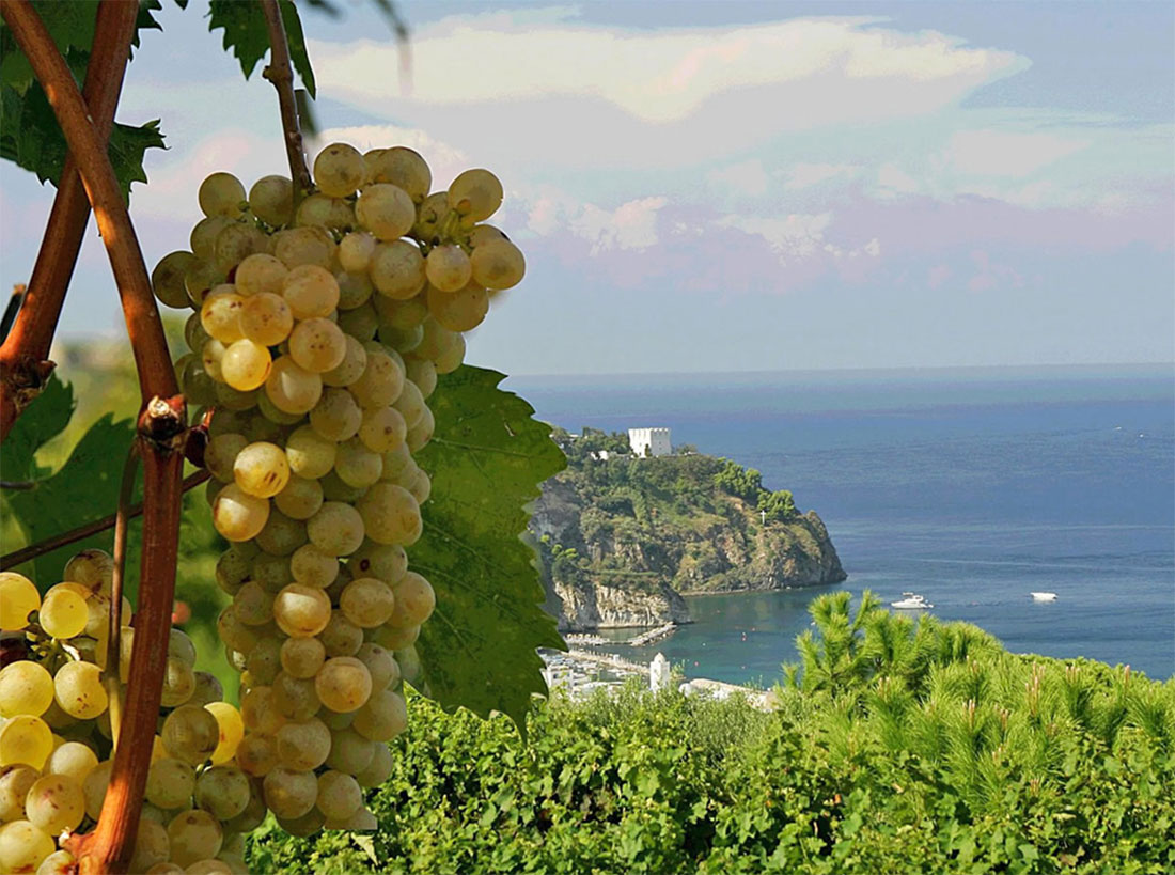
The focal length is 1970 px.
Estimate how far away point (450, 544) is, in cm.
73.3
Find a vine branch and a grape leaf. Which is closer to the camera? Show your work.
Vine branch: pixel (145, 641), depth ≈ 52.0 cm
Grape leaf: pixel (482, 548), depth ≈ 73.3 cm
Compare the depths: 52.0 < 73.3
Answer: vine branch
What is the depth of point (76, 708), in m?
0.58
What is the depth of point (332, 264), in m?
0.58
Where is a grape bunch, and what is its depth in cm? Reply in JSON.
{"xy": [326, 444], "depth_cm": 57.1}
